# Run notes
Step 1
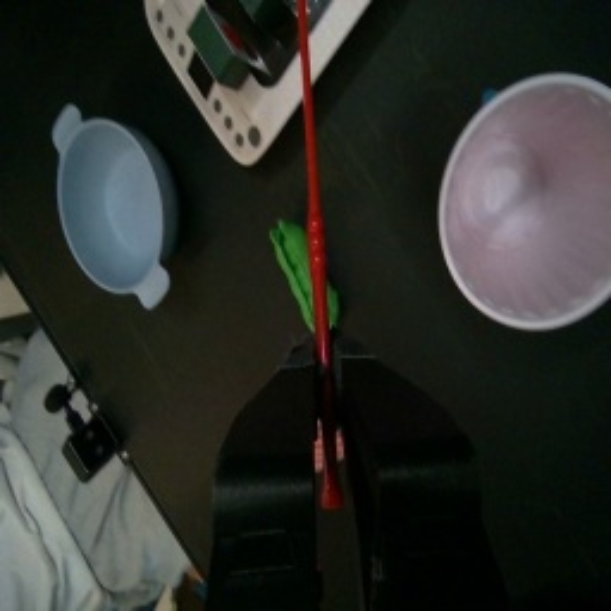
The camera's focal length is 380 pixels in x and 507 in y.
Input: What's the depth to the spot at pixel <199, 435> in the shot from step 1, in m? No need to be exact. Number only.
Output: 0.43
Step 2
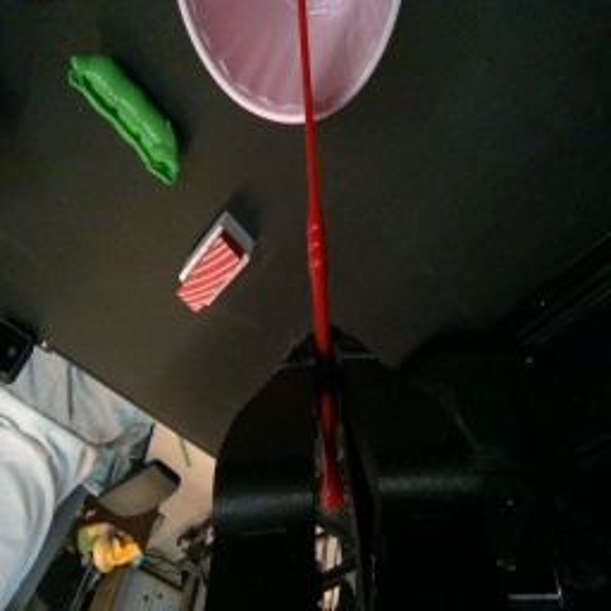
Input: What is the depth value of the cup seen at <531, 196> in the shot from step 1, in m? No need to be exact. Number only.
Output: 0.28
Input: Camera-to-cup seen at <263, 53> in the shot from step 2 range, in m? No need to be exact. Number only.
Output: 0.21
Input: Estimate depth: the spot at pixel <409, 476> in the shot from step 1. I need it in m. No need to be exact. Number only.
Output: 0.07
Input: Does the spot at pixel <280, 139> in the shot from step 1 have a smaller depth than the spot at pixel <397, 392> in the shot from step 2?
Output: No
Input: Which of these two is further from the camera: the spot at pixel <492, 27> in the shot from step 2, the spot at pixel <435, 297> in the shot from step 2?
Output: spot at pixel <435, 297> in the shot from step 2
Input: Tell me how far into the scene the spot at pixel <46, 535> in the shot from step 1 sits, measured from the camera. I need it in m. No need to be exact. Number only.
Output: 0.63
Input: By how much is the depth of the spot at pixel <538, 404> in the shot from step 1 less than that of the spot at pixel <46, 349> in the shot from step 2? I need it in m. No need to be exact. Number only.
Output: 0.16
